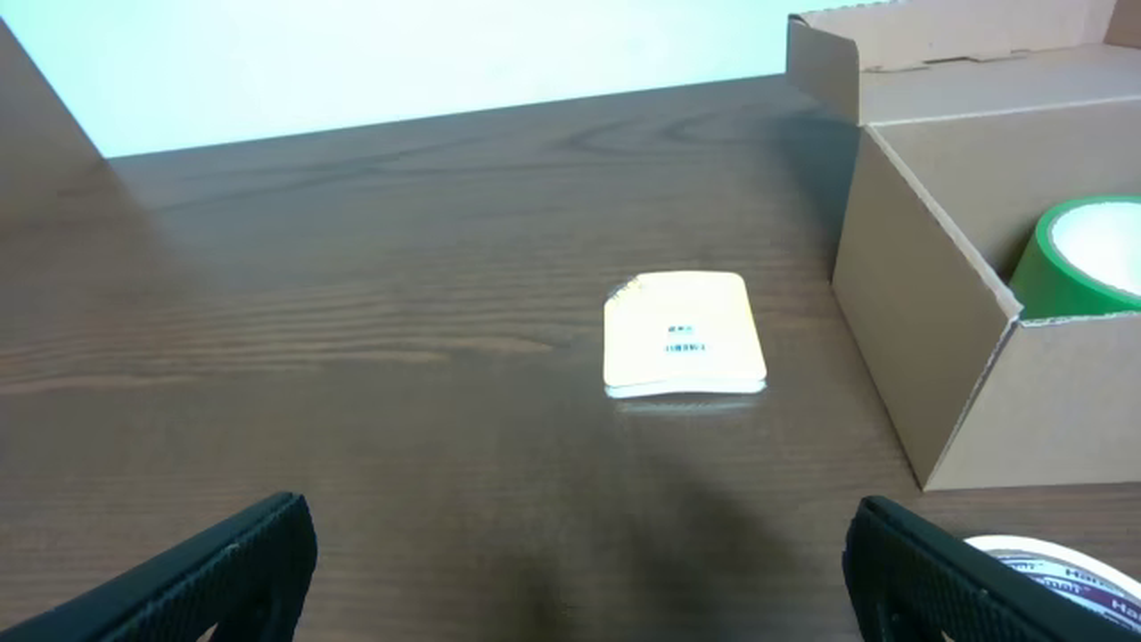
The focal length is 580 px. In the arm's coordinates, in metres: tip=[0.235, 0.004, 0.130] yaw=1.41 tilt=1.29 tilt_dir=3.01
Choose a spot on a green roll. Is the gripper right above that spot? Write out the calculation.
Green roll: at (1075, 279)
Spot straight below the gripper: below the image
Gap right in the image ≈ 0.207 m
Gap up in the image ≈ 0.147 m
Image right, in the arm's axes = (cos(yaw), sin(yaw)) = (cos(1.41), sin(1.41)) = (0.160, 0.987)
Image up, in the arm's axes = (-sin(yaw), cos(yaw)) = (-0.987, 0.160)
Move = gap right × image right + gap up × image up = 0.207 × (0.160, 0.987) + 0.147 × (-0.987, 0.160) = (-0.112, 0.228) m
Target = tip + move = (0.235, 0.004) + (-0.112, 0.228) = (0.123, 0.232) m
Length of the move = √((-0.112)² + 0.228²) = 0.254 m
Lined up (within 0.02 m)? 0.254 ≥ 0.02, so no
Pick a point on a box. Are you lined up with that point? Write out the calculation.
Box: at (985, 86)
Spot straight below the gripper: below the image
Gap right in the image ≈ 0.216 m
Gap up in the image ≈ 0.264 m
Image right, in the arm's axes = (cos(yaw), sin(yaw)) = (cos(1.41), sin(1.41)) = (0.160, 0.987)
Image up, in the arm's axes = (-sin(yaw), cos(yaw)) = (-0.987, 0.160)
Move = gap right × image right + gap up × image up = 0.216 × (0.160, 0.987) + 0.264 × (-0.987, 0.160) = (-0.226, 0.255) m
Target = tip + move = (0.235, 0.004) + (-0.226, 0.255) = (0.009, 0.259) m
Length of the move = √((-0.226)² + 0.255²) = 0.341 m
Lined up (within 0.02 m)? 0.341 ≥ 0.02, so no
